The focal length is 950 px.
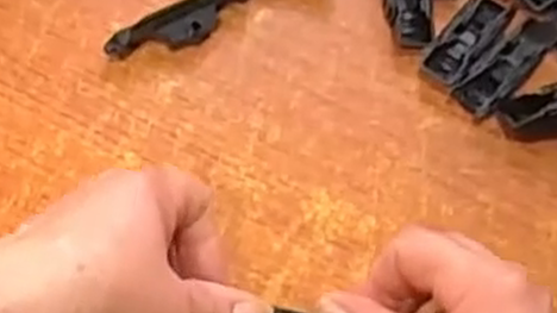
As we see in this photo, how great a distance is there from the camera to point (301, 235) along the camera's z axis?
42.9 cm

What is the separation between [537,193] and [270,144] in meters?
0.12

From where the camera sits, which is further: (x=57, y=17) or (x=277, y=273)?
(x=57, y=17)

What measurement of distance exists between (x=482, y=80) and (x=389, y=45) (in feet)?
0.16

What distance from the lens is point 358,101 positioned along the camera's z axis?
1.530ft

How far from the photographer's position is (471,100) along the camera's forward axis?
18.60 inches

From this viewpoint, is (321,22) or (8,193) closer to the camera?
(8,193)

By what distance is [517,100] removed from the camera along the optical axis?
1.547ft

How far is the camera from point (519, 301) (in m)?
0.34

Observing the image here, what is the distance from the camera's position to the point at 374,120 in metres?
0.46

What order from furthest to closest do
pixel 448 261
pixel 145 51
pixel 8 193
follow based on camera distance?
1. pixel 145 51
2. pixel 8 193
3. pixel 448 261

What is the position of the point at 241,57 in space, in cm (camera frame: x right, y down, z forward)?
(-1.9, -4.9, 47.0)

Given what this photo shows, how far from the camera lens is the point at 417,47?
1.610 ft

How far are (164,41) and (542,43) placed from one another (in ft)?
0.62

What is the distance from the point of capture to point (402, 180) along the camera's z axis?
44.8 centimetres

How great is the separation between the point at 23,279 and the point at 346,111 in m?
0.22

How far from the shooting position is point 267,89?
1.519ft

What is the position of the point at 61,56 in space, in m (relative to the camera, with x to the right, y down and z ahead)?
(-0.106, -0.049, 0.456)

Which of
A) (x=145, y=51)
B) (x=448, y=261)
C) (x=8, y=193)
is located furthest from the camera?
(x=145, y=51)

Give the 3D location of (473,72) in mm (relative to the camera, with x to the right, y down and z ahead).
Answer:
(93, -41, 467)

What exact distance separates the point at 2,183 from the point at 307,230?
139 millimetres

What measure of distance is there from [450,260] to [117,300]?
12.5 centimetres
